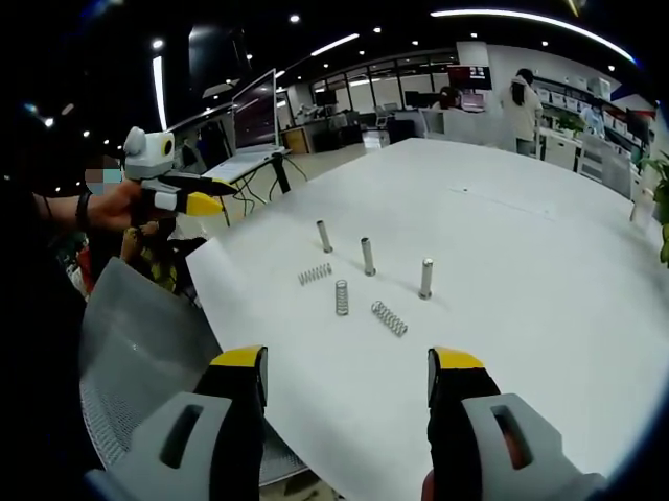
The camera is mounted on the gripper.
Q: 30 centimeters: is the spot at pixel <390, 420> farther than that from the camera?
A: No
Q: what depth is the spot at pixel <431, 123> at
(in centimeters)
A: Its depth is about 190.4 centimeters.
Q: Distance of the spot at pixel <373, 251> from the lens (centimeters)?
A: I'd say 35.9 centimeters.
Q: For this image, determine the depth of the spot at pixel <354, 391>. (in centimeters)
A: Close to 19.0 centimeters.
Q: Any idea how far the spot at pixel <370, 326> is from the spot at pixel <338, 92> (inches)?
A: approx 245.3 inches
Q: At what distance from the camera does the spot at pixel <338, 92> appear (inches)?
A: That's 184.5 inches.
